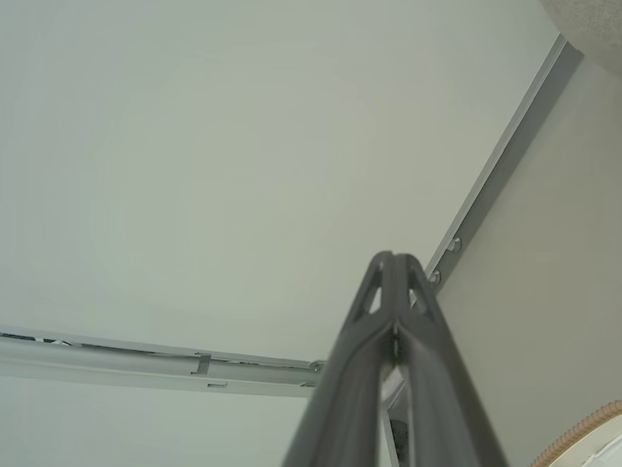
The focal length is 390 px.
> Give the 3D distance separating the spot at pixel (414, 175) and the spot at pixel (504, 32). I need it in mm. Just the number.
267
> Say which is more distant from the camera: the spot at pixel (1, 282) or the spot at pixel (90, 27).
spot at pixel (1, 282)
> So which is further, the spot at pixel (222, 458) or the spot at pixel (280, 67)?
spot at pixel (222, 458)
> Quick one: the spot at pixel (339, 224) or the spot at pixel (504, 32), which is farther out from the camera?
spot at pixel (339, 224)
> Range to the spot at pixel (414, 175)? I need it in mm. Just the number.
684
